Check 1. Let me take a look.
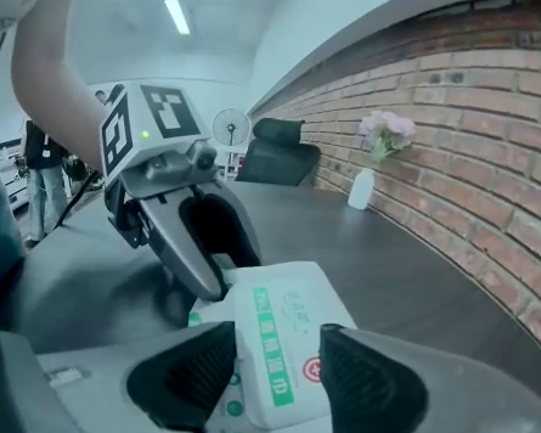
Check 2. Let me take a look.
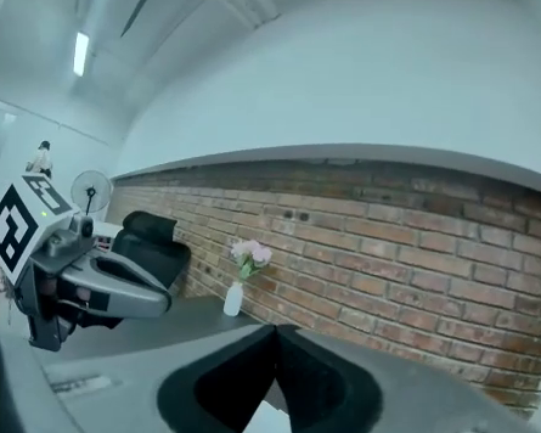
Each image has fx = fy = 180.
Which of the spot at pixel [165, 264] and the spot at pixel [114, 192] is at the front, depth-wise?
The spot at pixel [165, 264]
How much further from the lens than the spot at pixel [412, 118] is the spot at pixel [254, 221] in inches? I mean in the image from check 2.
16.0 inches
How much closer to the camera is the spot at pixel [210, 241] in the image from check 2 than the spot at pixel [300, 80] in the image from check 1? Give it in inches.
13.4 inches
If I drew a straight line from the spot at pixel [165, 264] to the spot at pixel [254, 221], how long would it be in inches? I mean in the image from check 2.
23.7 inches
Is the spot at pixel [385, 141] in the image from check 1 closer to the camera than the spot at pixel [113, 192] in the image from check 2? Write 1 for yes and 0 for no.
1
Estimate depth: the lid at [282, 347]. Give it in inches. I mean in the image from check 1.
3.7 inches
